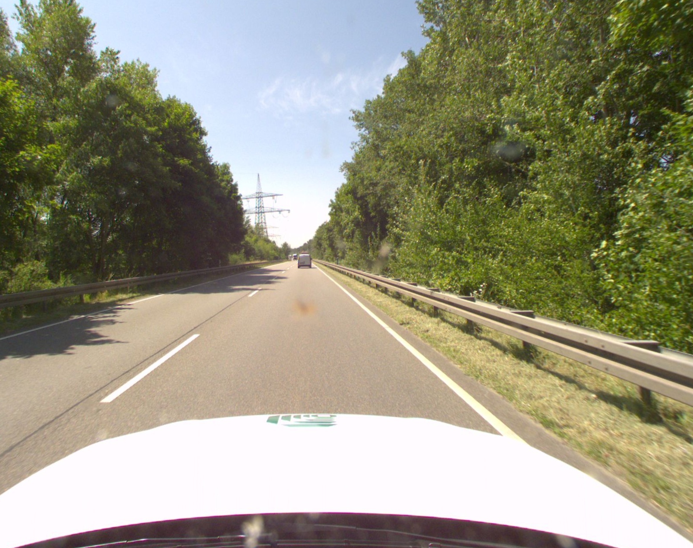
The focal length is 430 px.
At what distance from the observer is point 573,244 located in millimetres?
10356

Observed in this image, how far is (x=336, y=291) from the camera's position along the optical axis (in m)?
18.0

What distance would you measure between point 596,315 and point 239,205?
43993mm

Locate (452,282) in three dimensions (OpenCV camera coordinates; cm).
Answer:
(284, 20, 1247)

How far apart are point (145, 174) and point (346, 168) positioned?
16.7 m

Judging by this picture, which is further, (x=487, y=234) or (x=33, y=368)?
(x=487, y=234)

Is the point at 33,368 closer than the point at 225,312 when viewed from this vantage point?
Yes

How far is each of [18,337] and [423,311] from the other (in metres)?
8.86

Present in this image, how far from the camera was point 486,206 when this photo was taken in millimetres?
14225

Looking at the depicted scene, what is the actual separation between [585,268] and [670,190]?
2.55 m

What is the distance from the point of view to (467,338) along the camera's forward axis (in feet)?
24.4

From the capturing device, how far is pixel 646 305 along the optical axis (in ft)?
25.8

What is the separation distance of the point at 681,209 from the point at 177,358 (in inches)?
312

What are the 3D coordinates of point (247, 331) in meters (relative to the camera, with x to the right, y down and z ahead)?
(-2.07, 1.16, 8.60)

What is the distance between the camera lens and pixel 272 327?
9.09 metres

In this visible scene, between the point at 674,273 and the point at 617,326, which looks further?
the point at 617,326

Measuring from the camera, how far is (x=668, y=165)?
8344 millimetres

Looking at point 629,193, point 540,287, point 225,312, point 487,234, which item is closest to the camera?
point 629,193

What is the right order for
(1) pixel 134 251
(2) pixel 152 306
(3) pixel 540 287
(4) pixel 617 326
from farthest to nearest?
(1) pixel 134 251 > (2) pixel 152 306 > (3) pixel 540 287 > (4) pixel 617 326

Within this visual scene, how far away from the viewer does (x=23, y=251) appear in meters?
14.4

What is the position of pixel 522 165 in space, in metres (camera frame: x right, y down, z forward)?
(5.83, -3.66, 15.26)

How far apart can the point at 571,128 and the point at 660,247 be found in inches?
184

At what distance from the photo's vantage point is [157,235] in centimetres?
2567
